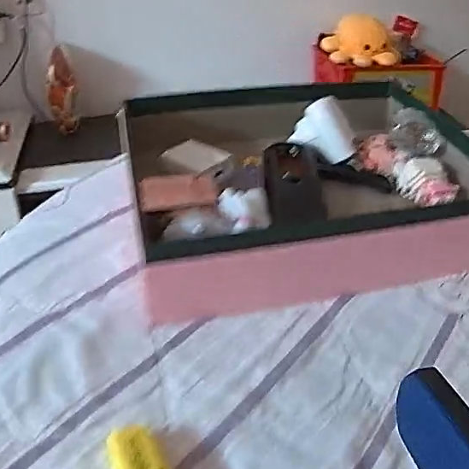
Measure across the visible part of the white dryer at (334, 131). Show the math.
True size ≈ 4.9 cm
Endpoints: (303, 115), (353, 141)
Size in pixels = √((353 − 303)² + (141 − 115)²) = 56 px
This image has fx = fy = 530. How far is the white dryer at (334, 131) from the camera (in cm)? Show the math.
Depth = focal length × true size ÷ size in pixels = 530 × 4.9 ÷ 56 = 46.4 cm
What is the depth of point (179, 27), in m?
1.34
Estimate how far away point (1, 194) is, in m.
1.10
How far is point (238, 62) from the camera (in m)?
1.41
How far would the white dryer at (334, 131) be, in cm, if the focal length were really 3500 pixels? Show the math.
Depth = focal length × true size ÷ size in pixels = 3500 × 4.9 ÷ 56 = 306.2 cm
